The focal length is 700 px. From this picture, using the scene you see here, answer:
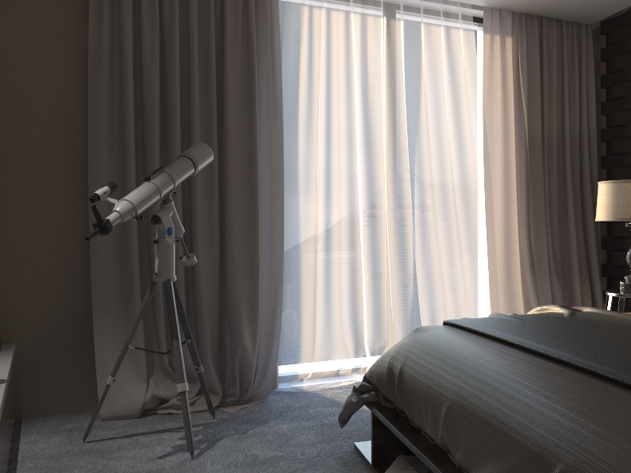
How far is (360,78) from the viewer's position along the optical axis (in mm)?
4458

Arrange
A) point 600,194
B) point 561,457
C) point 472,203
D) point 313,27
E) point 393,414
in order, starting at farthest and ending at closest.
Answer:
point 472,203 → point 313,27 → point 600,194 → point 393,414 → point 561,457

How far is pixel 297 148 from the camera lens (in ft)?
14.1

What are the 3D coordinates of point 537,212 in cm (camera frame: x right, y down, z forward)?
(157, -17, 481)

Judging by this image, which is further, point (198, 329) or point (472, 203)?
point (472, 203)

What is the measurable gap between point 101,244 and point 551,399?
2759 millimetres

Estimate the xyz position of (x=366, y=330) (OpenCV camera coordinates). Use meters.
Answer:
(0.32, 0.59, 4.40)

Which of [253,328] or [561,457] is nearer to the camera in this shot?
[561,457]

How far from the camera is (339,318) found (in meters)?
4.39

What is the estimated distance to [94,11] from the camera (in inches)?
152

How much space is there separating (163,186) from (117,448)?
46.6 inches

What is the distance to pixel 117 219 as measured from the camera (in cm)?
310

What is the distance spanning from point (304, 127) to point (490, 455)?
9.24 feet

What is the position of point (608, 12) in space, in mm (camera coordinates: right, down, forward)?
(2068, -1593, 4680)

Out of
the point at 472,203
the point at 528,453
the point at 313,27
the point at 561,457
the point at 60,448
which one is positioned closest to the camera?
the point at 561,457

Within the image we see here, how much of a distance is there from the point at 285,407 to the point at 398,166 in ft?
5.47

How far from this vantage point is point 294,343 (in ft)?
14.1

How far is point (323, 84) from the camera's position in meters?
4.37

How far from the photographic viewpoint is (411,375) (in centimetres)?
251

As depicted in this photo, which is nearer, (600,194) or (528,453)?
(528,453)

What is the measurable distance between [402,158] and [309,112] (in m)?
0.67

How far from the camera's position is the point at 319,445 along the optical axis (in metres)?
3.21

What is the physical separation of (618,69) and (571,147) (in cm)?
65
